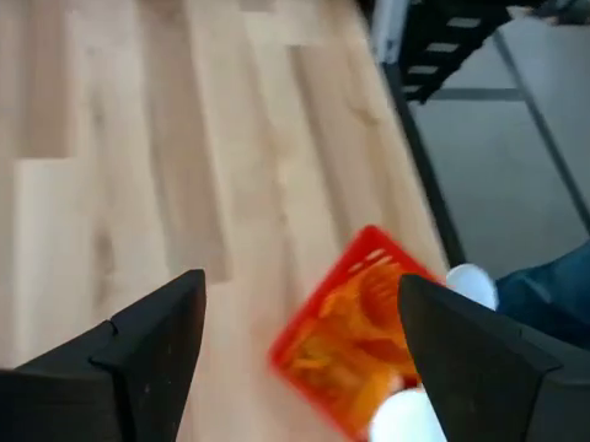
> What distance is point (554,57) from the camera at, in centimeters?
Roughly 223.0 cm.
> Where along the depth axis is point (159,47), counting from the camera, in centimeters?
Roughly 32.7 cm.
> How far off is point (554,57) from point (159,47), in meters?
Somewhere around 2.545 m.
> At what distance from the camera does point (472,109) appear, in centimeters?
183.1 cm or so.
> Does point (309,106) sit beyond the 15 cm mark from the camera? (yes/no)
Yes.
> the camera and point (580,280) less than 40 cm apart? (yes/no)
No.
